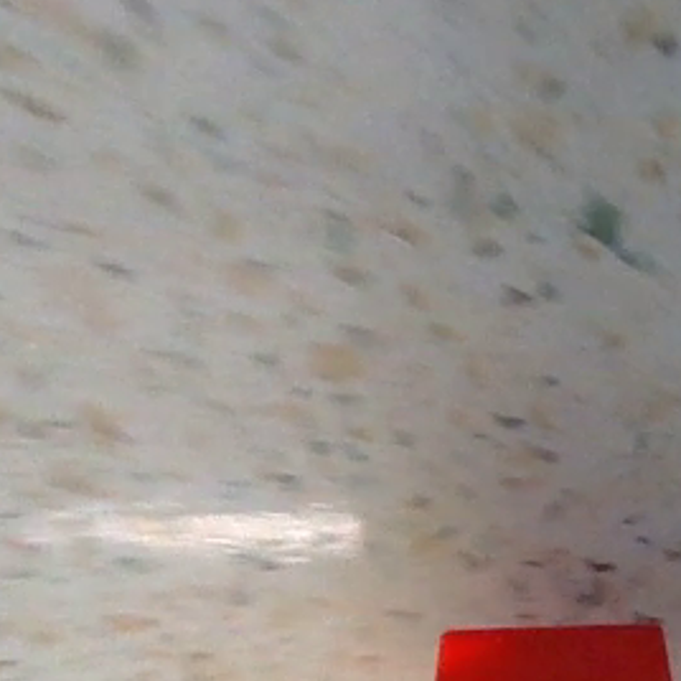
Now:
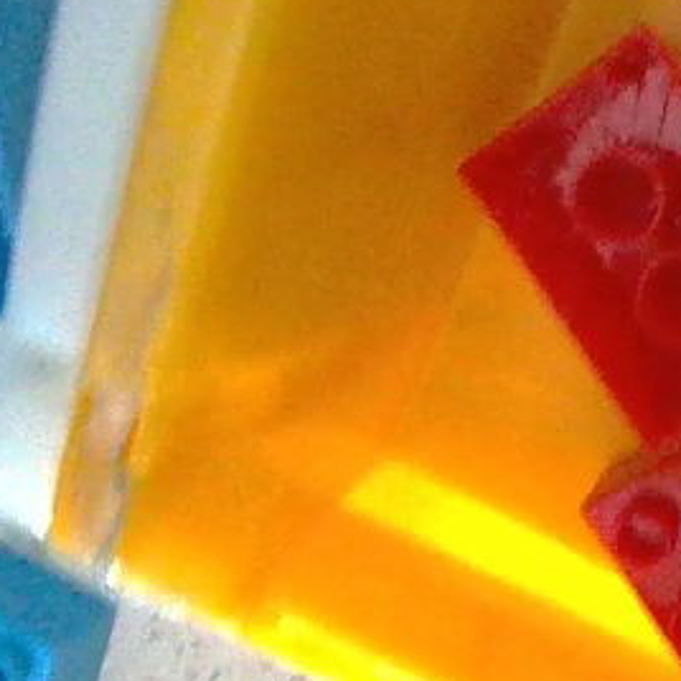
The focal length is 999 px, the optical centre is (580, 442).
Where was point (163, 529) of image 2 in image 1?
out of view
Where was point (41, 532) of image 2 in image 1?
out of view
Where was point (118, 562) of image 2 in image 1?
out of view
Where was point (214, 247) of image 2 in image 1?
out of view
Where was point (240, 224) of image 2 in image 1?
out of view
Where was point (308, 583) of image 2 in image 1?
out of view
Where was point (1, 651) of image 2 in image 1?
out of view
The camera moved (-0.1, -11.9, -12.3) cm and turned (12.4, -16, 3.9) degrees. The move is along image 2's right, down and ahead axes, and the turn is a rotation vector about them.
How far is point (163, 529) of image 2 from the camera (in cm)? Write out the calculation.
Match in image 1: out of view, so can't triangulate
Depth: about 10.9 cm
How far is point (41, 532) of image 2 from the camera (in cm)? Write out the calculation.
Match in image 1: out of view, so can't triangulate
Depth: about 10.5 cm
